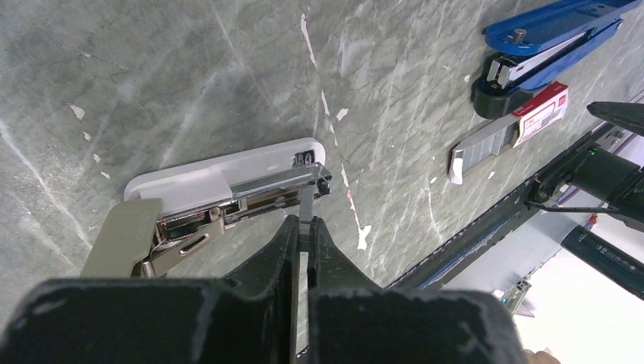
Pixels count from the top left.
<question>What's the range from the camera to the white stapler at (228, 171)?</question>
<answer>16.5 centimeters.</answer>
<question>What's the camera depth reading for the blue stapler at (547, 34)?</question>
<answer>21.1 centimeters.</answer>
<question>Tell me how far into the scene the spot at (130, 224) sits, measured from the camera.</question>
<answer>12.7 centimeters.</answer>
